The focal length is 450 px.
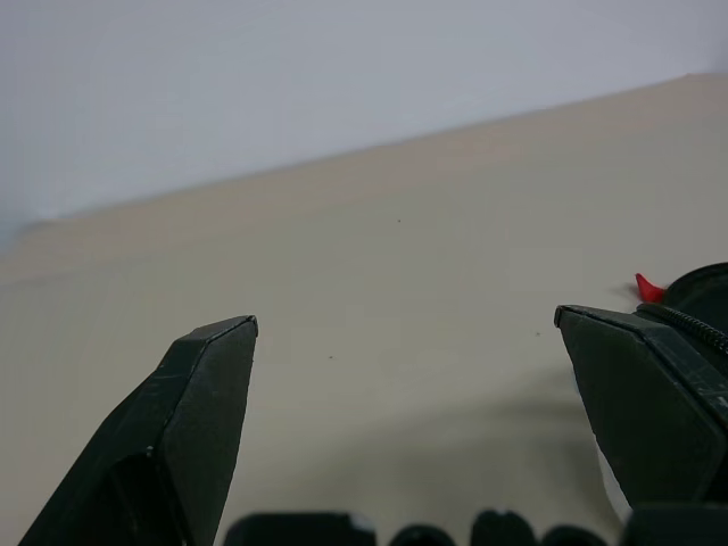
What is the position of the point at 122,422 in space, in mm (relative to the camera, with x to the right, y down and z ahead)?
(-34, 21, 63)

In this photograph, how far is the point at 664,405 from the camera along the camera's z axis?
68mm

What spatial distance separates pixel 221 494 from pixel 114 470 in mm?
25

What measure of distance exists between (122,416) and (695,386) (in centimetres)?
8.2

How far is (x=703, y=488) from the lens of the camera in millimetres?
61

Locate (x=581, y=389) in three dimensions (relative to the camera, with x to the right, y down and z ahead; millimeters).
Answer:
(46, 24, 94)

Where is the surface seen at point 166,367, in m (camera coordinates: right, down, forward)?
(-0.032, 0.015, 0.072)

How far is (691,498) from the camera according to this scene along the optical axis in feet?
0.205

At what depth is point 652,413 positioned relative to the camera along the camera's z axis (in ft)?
0.232

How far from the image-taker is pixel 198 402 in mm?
70

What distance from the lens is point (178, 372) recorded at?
7.0 centimetres

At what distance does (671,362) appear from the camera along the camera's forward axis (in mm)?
69

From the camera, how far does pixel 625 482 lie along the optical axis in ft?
0.255

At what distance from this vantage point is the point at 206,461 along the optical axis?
0.071 meters
